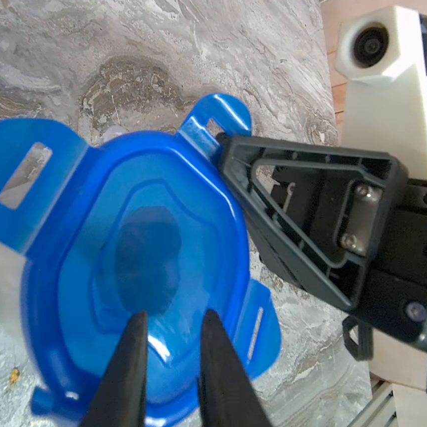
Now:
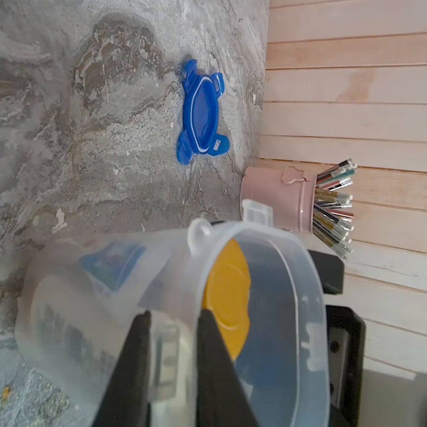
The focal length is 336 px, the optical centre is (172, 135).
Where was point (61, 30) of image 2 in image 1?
[68, 68]
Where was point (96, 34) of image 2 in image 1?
[103, 71]
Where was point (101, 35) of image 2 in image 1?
[108, 72]
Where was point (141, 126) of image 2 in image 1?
hidden
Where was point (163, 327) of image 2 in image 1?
moved
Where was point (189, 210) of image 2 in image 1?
hidden
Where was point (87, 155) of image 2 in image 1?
hidden
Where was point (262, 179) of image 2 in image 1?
hidden
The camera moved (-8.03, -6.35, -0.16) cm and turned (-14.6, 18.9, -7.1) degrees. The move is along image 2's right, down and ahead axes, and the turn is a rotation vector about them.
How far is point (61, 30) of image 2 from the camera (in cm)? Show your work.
Same point in image 1: (68, 68)
Lens distortion: small, but non-square pixels can throw off triangulation
Estimated depth ≈ 20.2 cm
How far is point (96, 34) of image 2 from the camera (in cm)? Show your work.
Same point in image 1: (103, 71)
Lens distortion: small, but non-square pixels can throw off triangulation
Estimated depth ≈ 22.9 cm
